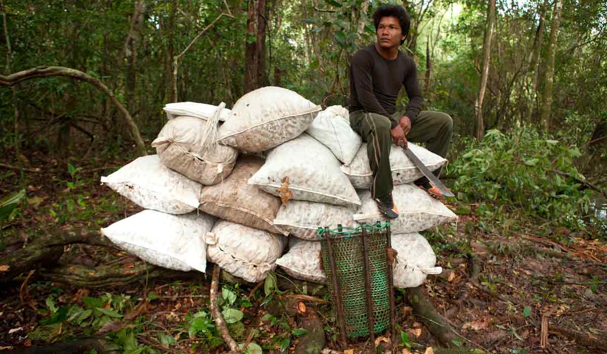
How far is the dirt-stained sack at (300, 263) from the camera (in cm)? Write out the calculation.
Edges: (275, 262), (321, 261)
Physical span ≈ 27.9 cm
Span in pixels = √((321 − 275)² + (262 − 261)²) = 46 px
Focal length ≈ 390 px
Distance from the camera = focal length × physical span / span in pixels = 390 × 27.9 / 46 = 236.5 cm
